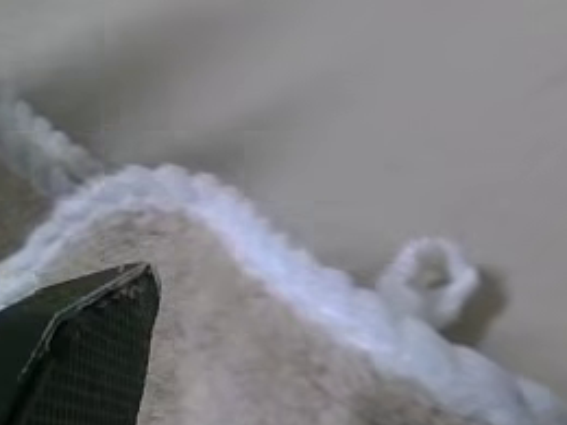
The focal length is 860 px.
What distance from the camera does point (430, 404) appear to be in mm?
112

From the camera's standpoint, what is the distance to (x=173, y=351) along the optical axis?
15.3cm

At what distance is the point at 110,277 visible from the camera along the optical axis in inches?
3.80

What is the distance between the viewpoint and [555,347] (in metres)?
0.152

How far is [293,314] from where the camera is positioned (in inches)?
5.44

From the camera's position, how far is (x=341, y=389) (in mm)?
122

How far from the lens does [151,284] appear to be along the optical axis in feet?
0.345

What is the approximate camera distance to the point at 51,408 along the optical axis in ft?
0.238

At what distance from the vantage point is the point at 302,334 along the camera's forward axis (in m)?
0.134

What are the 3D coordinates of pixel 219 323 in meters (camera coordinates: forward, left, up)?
(0.149, 0.011, -0.019)
